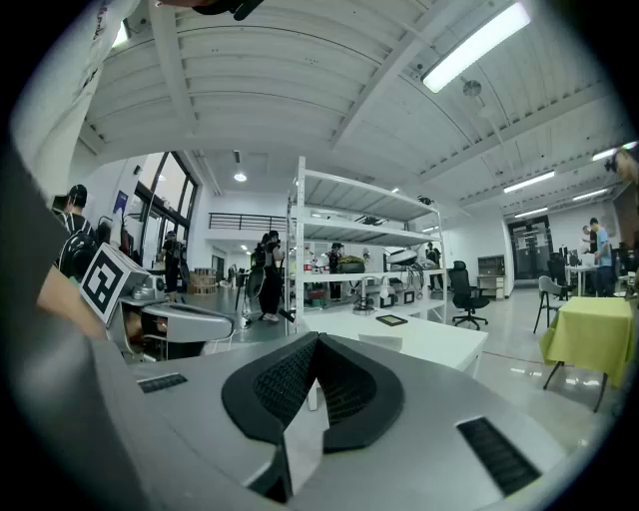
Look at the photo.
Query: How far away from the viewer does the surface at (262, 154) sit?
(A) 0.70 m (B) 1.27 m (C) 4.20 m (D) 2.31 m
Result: C
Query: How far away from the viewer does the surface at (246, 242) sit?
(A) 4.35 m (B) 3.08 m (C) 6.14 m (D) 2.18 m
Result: C
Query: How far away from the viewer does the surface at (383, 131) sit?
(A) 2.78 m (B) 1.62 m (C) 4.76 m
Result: B
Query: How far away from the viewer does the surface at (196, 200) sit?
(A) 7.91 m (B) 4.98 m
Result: B
